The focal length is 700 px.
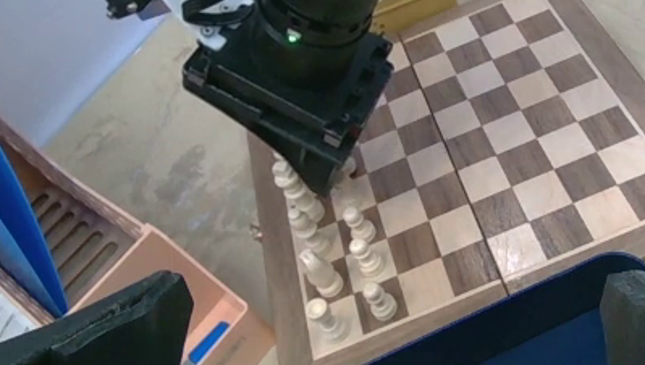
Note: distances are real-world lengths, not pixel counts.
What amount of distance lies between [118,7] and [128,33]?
0.427 metres

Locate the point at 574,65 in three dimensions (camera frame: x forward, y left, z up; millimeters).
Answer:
(480, -183, 85)

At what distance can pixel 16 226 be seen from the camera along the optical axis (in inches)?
19.14

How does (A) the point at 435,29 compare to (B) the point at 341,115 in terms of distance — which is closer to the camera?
(B) the point at 341,115

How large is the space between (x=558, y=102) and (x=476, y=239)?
4.79 inches

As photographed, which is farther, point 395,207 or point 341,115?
point 395,207

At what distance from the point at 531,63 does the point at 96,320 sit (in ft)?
1.436

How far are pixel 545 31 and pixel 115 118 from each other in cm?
42.2

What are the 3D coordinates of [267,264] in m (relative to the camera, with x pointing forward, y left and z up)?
(0.481, 0.034, -0.055)

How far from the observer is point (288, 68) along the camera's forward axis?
36.6 cm

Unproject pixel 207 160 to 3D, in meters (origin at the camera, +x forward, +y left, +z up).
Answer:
(0.615, 0.094, 0.019)

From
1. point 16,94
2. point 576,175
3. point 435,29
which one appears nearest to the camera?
point 576,175

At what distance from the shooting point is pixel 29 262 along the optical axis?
0.503 m

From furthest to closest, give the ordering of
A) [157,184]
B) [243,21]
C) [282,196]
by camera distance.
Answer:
[157,184], [282,196], [243,21]

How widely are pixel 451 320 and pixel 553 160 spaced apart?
0.127m

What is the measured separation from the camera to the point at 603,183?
409 mm

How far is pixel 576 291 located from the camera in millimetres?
365

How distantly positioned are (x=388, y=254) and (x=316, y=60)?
145mm

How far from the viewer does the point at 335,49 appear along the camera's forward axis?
0.357 m

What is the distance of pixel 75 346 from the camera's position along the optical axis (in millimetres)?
109

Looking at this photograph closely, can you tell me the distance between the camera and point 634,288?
0.129 metres

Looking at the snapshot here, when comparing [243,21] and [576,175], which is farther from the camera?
[576,175]

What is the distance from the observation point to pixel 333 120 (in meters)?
0.383
